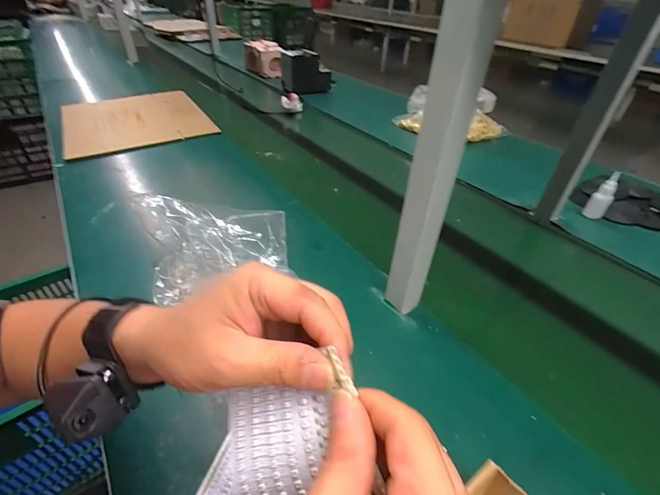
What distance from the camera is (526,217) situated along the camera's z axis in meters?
0.76

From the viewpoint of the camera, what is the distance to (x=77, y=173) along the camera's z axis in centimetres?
85.5

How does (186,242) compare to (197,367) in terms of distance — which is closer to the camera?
(197,367)

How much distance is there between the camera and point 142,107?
3.723ft

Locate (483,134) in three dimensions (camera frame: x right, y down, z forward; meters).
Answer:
(0.472, -0.348, 1.043)

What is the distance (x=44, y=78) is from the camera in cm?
178.7

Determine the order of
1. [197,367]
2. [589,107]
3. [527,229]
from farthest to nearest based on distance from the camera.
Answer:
[527,229] > [589,107] > [197,367]

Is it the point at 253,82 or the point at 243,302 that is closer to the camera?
the point at 243,302

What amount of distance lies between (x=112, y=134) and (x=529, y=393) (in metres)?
1.35

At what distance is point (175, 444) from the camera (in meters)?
0.37

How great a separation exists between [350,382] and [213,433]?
296 mm

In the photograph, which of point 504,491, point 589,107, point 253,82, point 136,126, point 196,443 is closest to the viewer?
point 504,491

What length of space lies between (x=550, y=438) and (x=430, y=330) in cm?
18.1

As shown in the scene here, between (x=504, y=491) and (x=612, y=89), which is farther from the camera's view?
(x=612, y=89)

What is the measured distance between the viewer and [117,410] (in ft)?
0.67

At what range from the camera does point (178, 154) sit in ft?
3.21

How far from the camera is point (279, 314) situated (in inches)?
7.44

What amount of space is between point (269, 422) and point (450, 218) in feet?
2.11

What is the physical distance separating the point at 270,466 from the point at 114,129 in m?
1.29

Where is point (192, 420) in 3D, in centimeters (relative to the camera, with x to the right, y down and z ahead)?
(-16.0, 20.0, 39.4)

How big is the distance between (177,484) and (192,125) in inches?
38.50

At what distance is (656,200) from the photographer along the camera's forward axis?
78.7 cm

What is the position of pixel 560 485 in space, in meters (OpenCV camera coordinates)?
(0.242, 0.250, 0.356)
